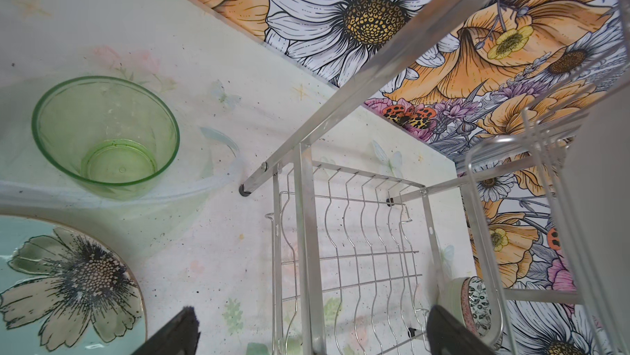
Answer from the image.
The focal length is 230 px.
Prompt: The pale aqua plate at column 66, row 315 is the target. Which way does the dish rack at column 376, row 241 have to move in the image to reach it, right or left?
Response: Left

Prompt: Judging by depth from the camera, is the pale aqua plate at column 66, row 315 closer or farther than the dish rack at column 376, row 241?
Response: Closer

